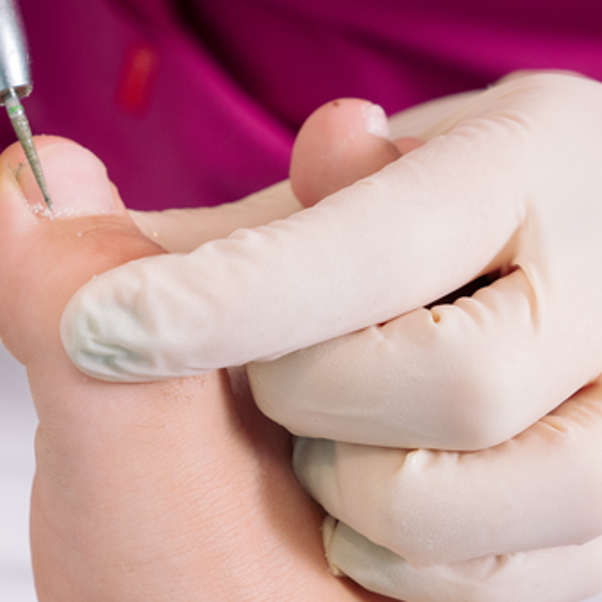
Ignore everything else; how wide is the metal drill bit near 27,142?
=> 2 mm
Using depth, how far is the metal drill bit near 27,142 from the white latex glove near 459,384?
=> 101 mm
